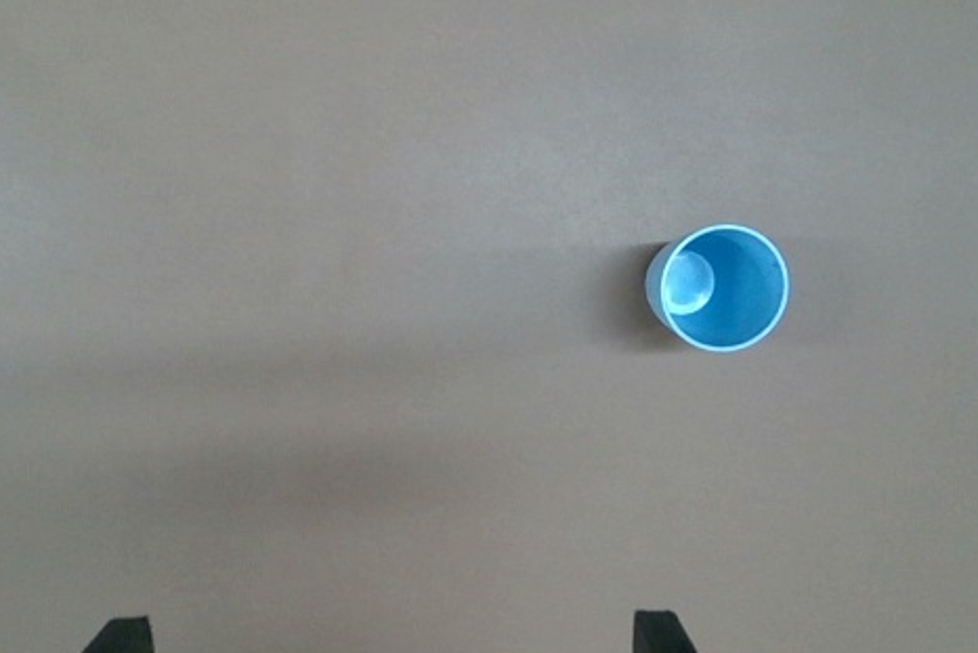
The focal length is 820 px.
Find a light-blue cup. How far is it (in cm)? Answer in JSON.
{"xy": [716, 284], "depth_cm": 59.9}
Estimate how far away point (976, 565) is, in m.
0.62
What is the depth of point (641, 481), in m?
0.62
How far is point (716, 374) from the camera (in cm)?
61.4
